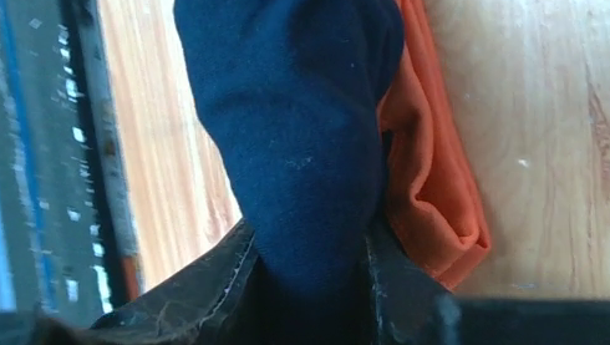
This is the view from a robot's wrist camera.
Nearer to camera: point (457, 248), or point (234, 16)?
point (234, 16)

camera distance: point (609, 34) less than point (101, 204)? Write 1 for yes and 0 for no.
1

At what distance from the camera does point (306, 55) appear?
104 millimetres

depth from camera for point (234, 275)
96 millimetres

